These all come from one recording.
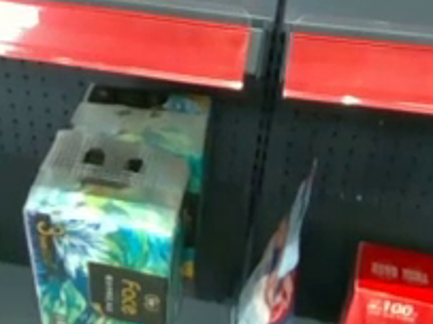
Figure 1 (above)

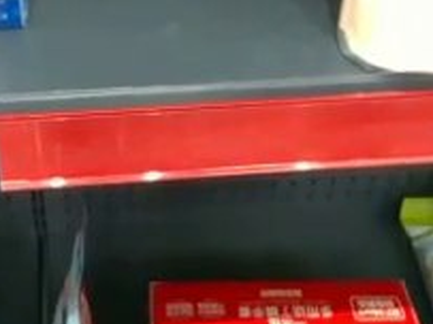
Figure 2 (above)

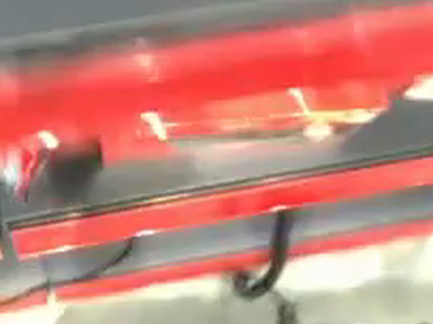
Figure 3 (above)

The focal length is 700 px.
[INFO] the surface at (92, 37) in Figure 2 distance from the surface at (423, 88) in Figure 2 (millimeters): 187
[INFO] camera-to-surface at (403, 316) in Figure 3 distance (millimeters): 1256
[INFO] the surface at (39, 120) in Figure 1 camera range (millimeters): 874
